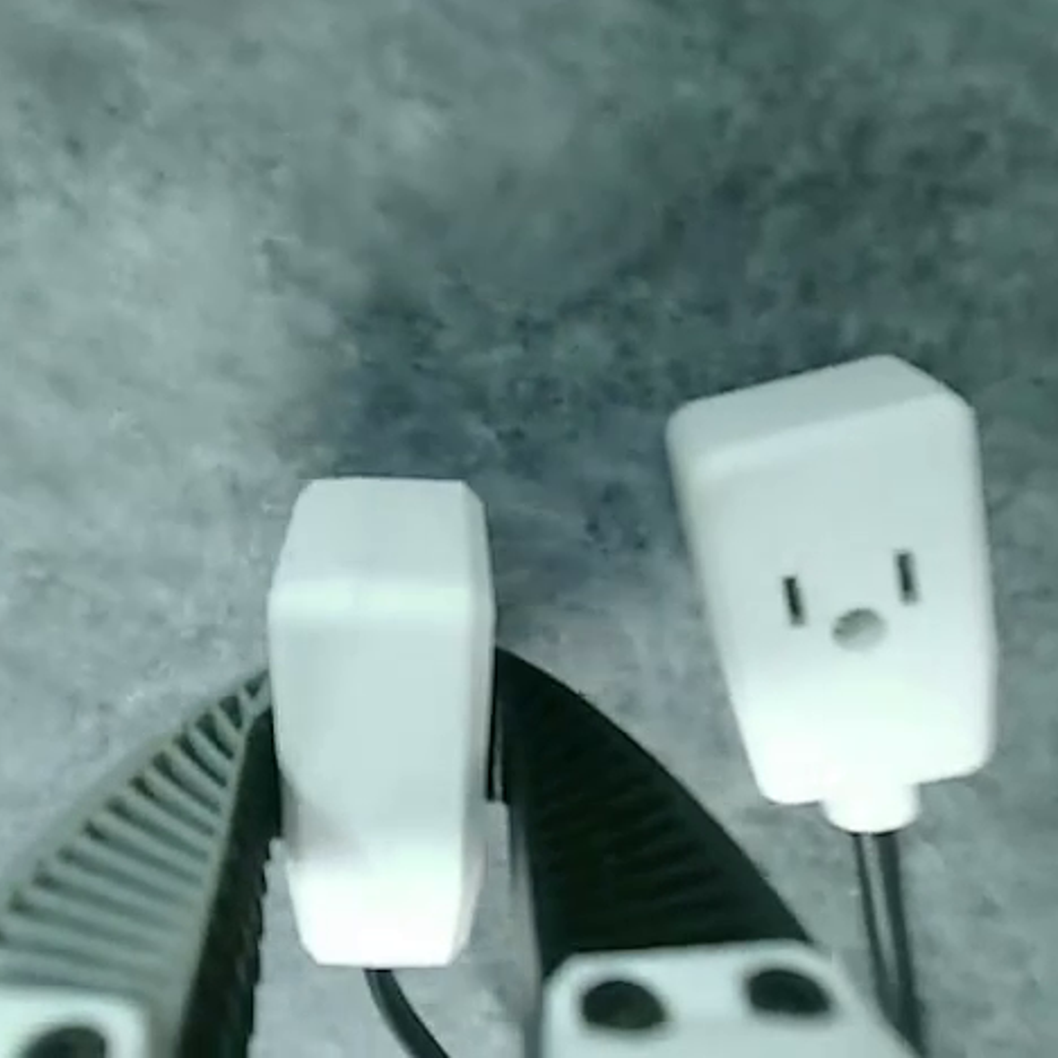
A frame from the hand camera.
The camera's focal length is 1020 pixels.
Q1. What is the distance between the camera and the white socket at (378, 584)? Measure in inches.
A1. 4.0

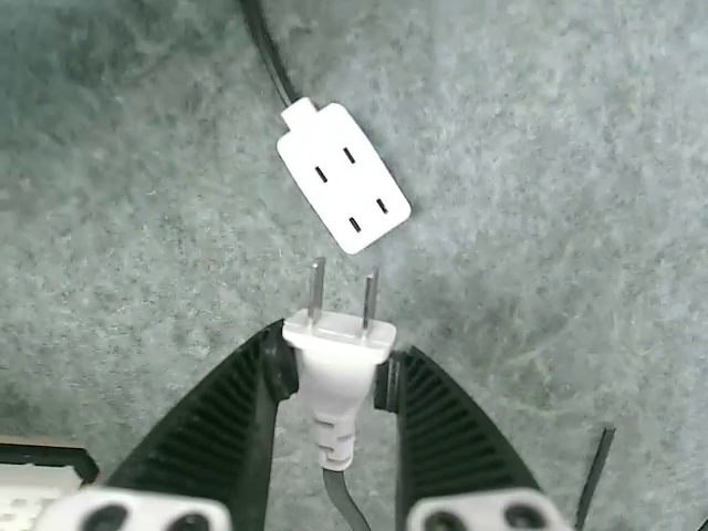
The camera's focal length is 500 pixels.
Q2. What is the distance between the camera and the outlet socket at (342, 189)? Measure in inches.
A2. 7.0

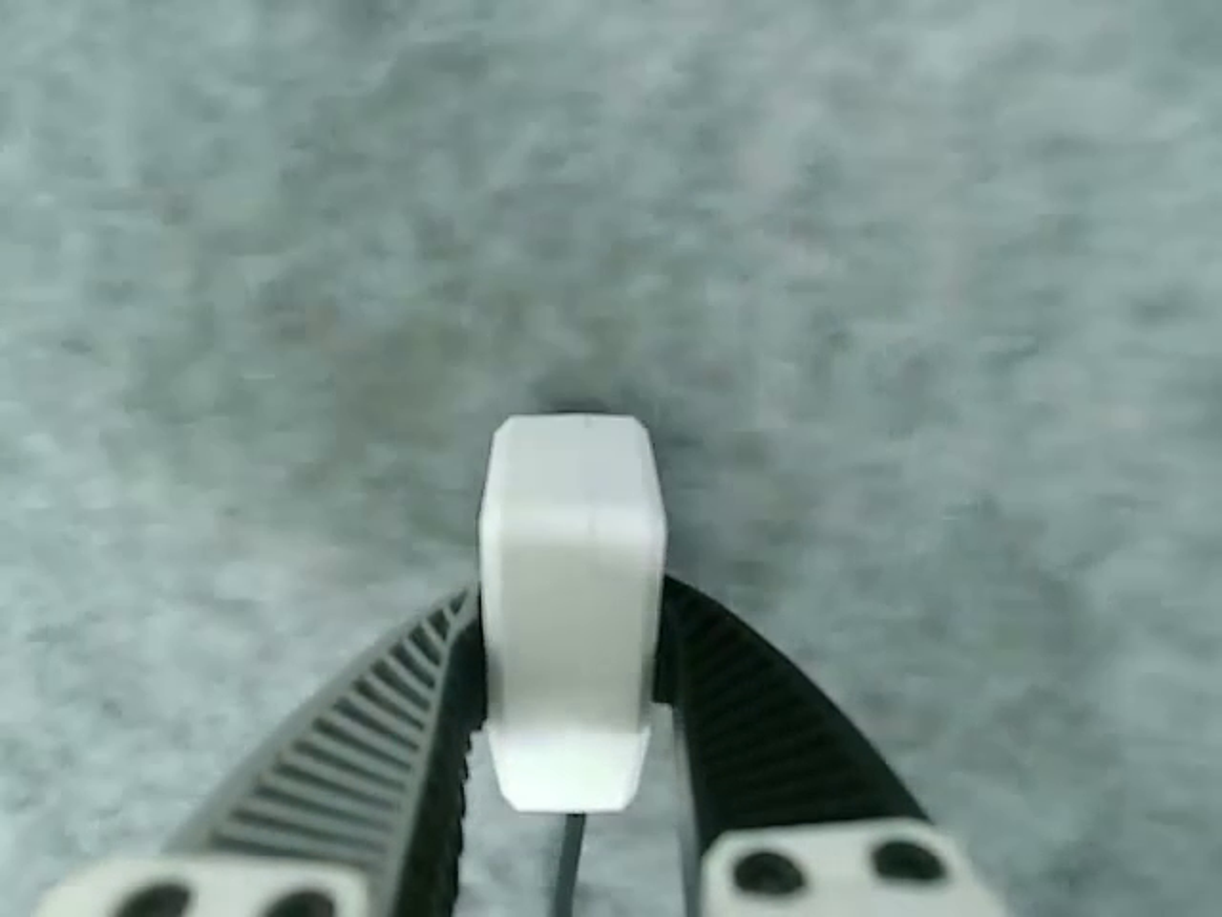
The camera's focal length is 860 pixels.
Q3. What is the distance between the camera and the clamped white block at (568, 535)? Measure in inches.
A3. 4.0

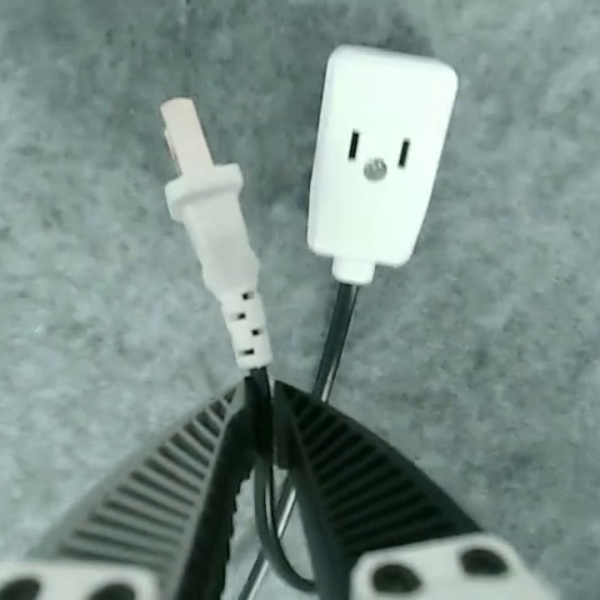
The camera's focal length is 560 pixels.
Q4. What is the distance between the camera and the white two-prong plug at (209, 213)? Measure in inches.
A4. 4.4

